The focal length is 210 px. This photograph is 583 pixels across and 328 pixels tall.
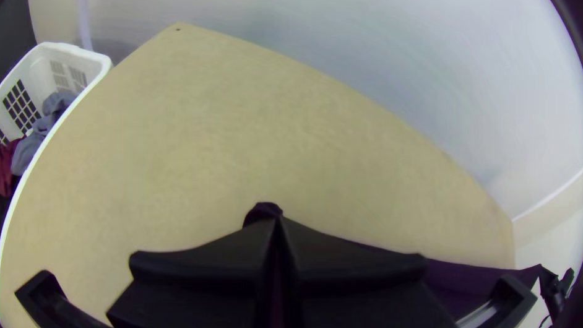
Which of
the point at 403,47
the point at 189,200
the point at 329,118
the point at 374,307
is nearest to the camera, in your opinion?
the point at 374,307

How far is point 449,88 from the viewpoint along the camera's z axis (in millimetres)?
340

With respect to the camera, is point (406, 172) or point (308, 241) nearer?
point (308, 241)

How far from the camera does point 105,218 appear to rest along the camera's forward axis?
12.7cm

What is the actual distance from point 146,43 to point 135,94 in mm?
123

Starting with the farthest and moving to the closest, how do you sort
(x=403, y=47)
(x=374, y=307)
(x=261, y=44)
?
(x=261, y=44), (x=403, y=47), (x=374, y=307)

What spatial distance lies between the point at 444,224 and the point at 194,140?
37.0 centimetres

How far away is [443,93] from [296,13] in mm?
337

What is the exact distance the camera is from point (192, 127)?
0.200 metres

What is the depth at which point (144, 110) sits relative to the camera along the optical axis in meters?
0.188

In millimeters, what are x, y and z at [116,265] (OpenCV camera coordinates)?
(-140, 83, 115)

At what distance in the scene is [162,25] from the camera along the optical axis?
342 mm

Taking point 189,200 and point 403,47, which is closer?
point 189,200

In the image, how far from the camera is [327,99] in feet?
0.964

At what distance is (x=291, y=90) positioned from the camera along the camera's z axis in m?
0.276

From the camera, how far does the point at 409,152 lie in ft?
1.019

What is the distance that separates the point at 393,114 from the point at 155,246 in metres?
0.393

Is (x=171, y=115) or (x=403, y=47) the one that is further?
(x=403, y=47)

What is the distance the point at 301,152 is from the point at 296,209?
6.5 cm

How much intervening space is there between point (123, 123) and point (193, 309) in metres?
0.223

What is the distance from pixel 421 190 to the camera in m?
0.280

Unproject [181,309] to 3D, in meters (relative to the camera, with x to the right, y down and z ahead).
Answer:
(-0.021, 0.029, 0.031)

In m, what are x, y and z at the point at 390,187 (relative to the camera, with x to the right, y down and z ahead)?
(0.130, 0.030, 0.257)
